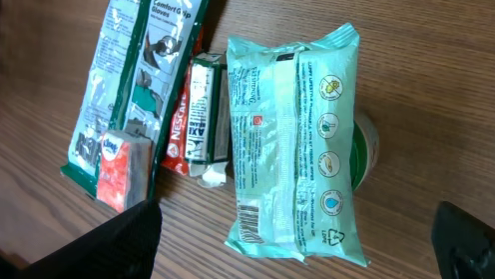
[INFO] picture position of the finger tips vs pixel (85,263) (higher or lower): higher
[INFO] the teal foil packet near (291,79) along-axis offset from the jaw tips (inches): 3.4
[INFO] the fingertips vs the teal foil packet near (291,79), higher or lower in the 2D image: lower
